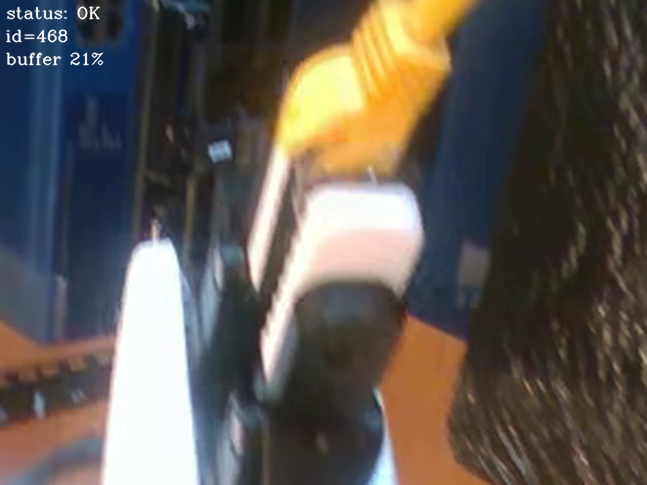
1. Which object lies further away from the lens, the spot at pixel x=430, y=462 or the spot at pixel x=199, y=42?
the spot at pixel x=430, y=462
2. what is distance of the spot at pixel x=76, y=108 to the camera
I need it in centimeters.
59 cm
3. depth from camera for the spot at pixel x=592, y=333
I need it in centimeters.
66 cm
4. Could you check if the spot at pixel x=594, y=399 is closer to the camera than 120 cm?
yes
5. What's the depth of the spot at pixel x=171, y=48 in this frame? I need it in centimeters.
61 cm
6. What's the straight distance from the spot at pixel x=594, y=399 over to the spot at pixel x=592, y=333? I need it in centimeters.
3 cm
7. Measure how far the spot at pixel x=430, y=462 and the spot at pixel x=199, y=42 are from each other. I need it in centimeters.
159 cm
